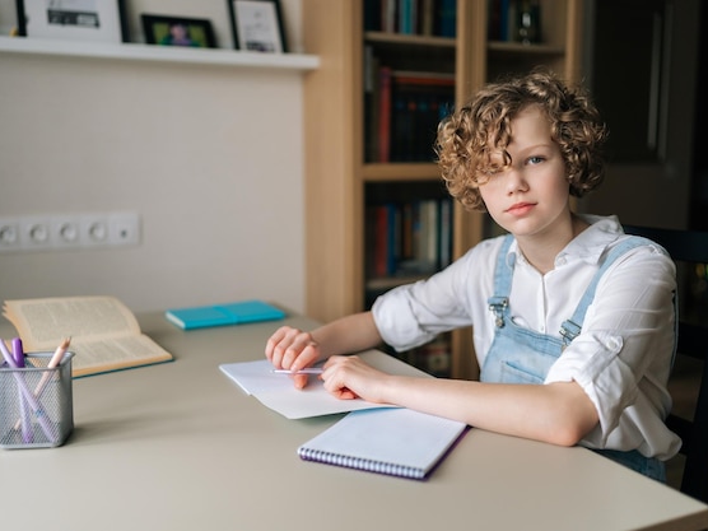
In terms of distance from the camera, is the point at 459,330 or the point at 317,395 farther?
the point at 459,330

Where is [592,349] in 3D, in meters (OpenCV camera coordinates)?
(0.31, 0.11, 1.02)

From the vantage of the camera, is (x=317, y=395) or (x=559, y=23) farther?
(x=559, y=23)

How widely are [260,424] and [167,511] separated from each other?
0.87ft

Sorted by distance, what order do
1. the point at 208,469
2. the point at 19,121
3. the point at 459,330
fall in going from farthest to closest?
the point at 459,330 → the point at 19,121 → the point at 208,469

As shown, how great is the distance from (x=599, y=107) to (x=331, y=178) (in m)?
2.07

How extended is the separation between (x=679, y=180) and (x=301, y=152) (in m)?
2.54

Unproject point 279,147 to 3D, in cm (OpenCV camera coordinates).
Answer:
(-23, -36, 234)

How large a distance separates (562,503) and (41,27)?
1.74 metres

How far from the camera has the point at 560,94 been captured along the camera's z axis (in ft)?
4.19

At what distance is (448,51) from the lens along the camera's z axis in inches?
90.9

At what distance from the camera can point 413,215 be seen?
2.37 metres

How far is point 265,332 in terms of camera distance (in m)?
1.64

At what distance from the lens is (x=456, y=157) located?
4.37ft

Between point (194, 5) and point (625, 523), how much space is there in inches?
73.4

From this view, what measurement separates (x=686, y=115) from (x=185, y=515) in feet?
13.0

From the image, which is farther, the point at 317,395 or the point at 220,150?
the point at 220,150

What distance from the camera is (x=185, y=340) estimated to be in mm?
1569

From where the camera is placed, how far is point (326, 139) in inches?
88.1

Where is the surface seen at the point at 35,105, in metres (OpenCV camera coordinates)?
(-0.83, -0.42, 2.01)

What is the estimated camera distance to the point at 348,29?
2.12 meters

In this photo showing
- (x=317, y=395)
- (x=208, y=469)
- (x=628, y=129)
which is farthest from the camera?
(x=628, y=129)

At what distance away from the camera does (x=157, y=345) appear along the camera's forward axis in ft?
4.86
